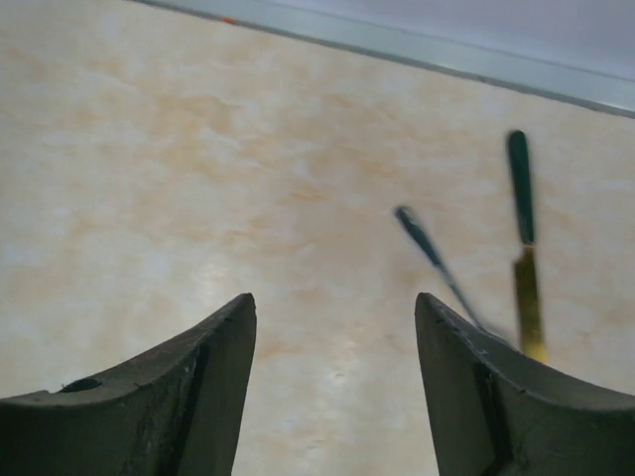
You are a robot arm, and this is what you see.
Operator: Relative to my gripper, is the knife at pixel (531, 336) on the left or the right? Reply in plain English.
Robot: In the photo, the knife at pixel (531, 336) is found to the right of the gripper.
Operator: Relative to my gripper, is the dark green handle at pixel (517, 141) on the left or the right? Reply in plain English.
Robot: In the photo, the dark green handle at pixel (517, 141) is found to the right of the gripper.
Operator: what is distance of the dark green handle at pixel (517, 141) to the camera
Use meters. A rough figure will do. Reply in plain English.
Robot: The distance between the lens and the dark green handle at pixel (517, 141) is 0.32 m.
